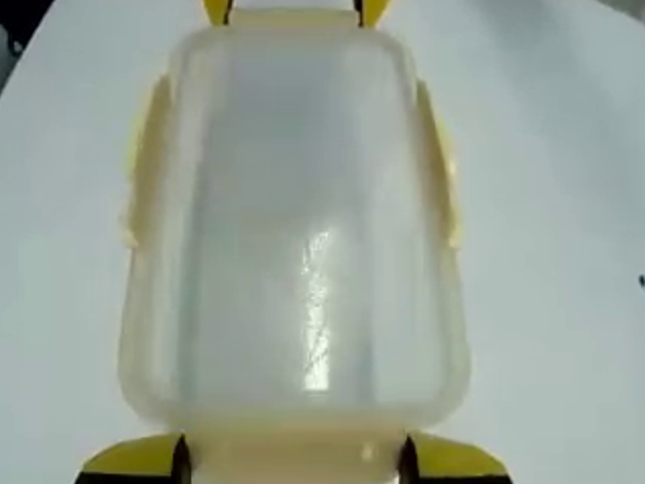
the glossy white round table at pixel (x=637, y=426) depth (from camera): 10.4 inches
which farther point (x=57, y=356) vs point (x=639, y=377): Point (x=639, y=377)
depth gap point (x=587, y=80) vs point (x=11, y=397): 8.6 inches
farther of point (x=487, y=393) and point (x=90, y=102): Point (x=90, y=102)
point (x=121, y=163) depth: 11.1 inches
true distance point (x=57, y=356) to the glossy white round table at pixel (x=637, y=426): 17.2 inches
